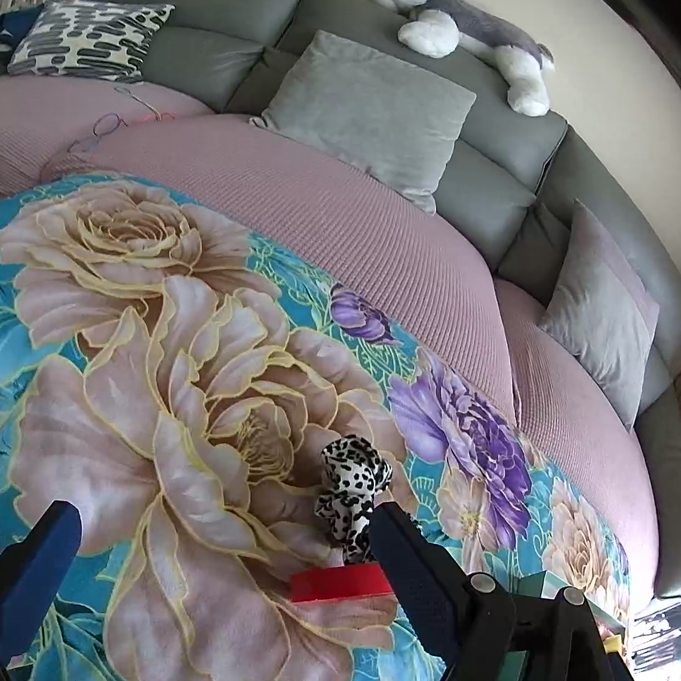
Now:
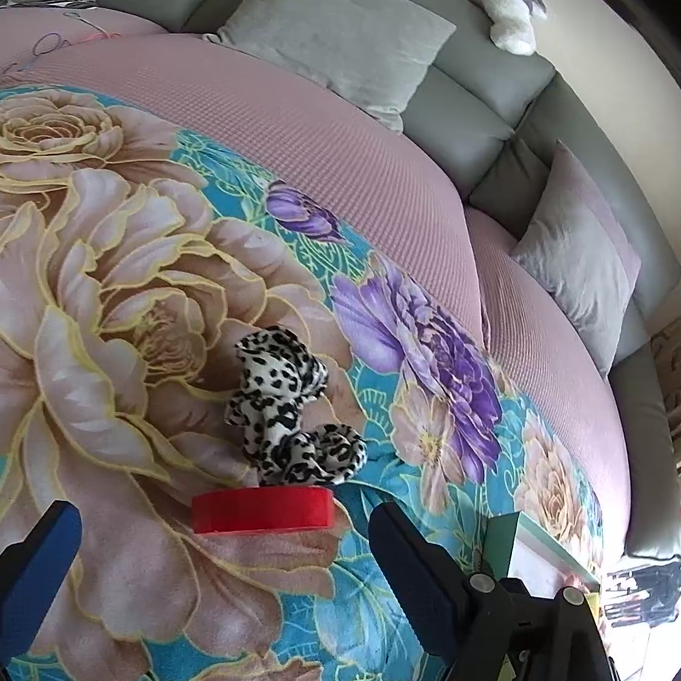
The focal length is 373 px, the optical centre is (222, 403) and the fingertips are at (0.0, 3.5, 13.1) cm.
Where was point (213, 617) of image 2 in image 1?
[300, 668]
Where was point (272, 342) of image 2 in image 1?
[350, 447]
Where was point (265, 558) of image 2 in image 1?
[341, 620]
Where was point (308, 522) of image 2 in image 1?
[375, 590]
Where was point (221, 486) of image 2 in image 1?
[309, 564]
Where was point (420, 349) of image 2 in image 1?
[461, 437]
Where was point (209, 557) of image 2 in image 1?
[298, 620]
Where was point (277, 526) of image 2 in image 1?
[352, 594]
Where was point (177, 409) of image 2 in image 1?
[274, 503]
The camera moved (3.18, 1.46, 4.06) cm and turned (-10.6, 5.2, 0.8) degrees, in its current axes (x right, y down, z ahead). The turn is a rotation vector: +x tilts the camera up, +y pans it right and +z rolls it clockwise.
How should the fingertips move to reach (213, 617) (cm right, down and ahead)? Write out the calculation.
In image 1: (300, 668)
Lens distortion: too large to triangulate
Estimated depth ~ 14.6 cm
Right of the camera ~ -0.4 cm
Down from the camera ~ 9.5 cm
From the fingertips = (right, down, depth) - fingertips = (-0.4, 9.5, 14.6) - (0.0, 3.5, 13.1) = (-0.4, 6.0, 1.5) cm
Would the fingertips close on that exact spot? no
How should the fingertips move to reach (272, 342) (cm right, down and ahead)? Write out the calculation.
In image 1: (350, 447)
Lens distortion: too large to triangulate
Estimated depth ~ 17.2 cm
Right of the camera = (x - centre x) * depth / focal length = (272 - 222) * 17.2 / 373 = 2.3 cm
Down from the camera = (y - centre y) * depth / focal length = (342 - 403) * 17.2 / 373 = -2.8 cm
From the fingertips = (right, down, depth) - fingertips = (2.3, -2.8, 17.2) - (0.0, 3.5, 13.1) = (2.3, -6.3, 4.1) cm
Would the fingertips close on that exact spot? no
